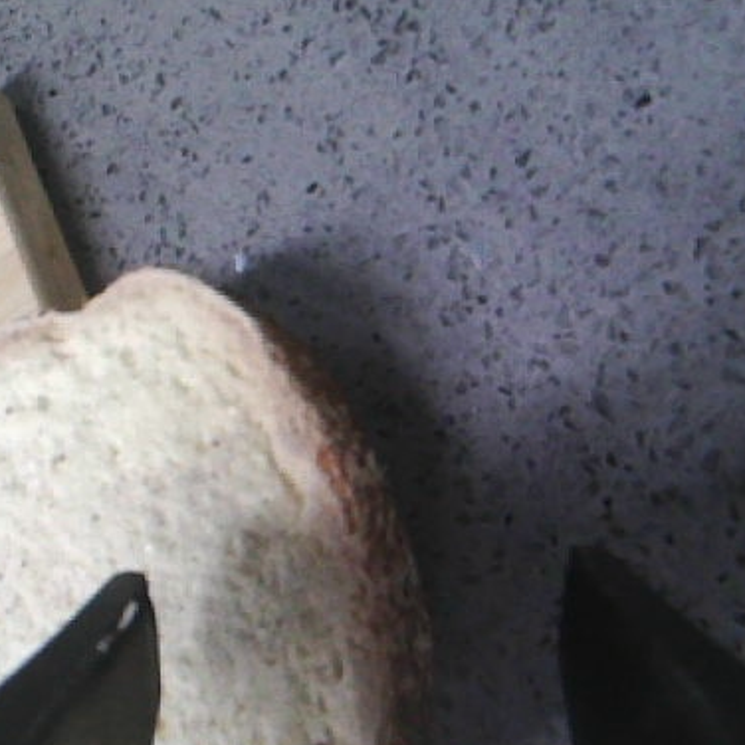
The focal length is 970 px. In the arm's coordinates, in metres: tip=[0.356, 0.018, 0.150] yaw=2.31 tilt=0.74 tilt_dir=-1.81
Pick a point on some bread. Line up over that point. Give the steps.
Bread: at (131, 430)
Spot straight below the gripper: (435, 630)
Error right in the picture ≈ -0.045 m
Error up in the picture ≈ 0.031 m
Picture right, in the arm's axes = (cos(yaw), sin(yaw)) = (cos(2.31), sin(2.31)) = (-0.674, 0.739)
Picture up, in the arm's axes = (-sin(yaw), cos(yaw)) = (-0.739, -0.674)
Move = error right · picture right + error up · picture up = -0.045 · (-0.674, 0.739) + 0.031 · (-0.739, -0.674) = (0.007, -0.054) m
New position = tip + move = (0.356, 0.018) + (0.007, -0.054) = (0.363, -0.036) m
Length of the move = √(0.007² + (-0.054)²) = 0.054 m
Already lined up (within 0.02 m)? 0.054 ≥ 0.02, so no
